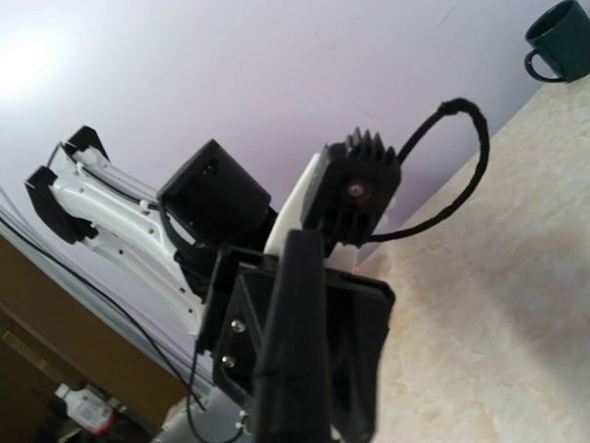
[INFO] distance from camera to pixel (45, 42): 69 centimeters
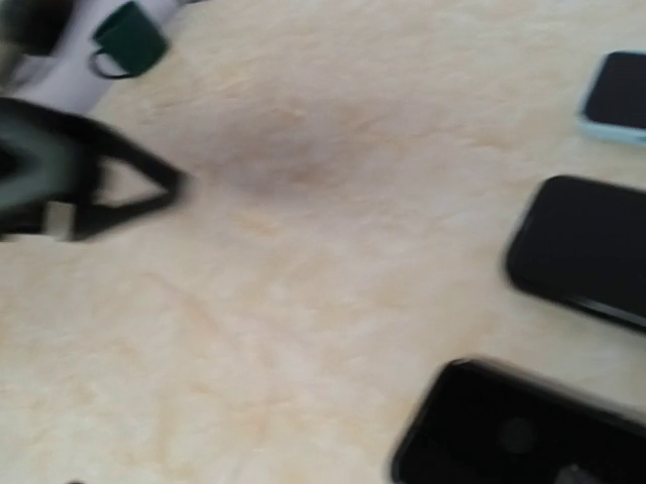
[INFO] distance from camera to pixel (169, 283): 42 centimeters
